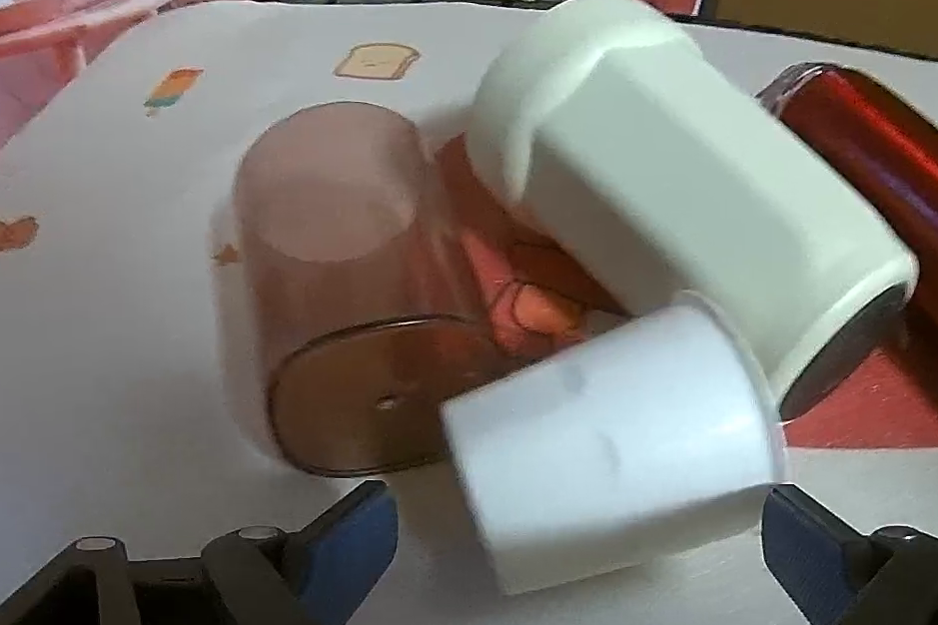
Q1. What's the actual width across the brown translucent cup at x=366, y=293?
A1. 5.7 cm

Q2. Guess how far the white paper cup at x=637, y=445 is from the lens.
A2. 14.9 cm

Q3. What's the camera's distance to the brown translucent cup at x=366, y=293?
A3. 17.1 cm

